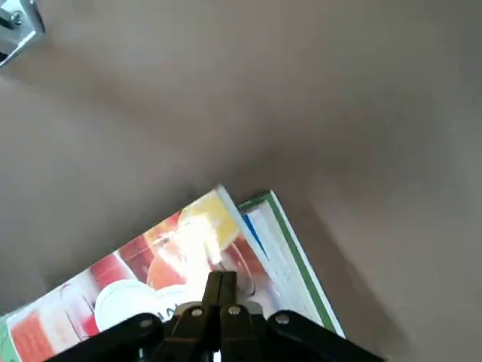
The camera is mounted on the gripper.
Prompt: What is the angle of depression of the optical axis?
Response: 74 deg.

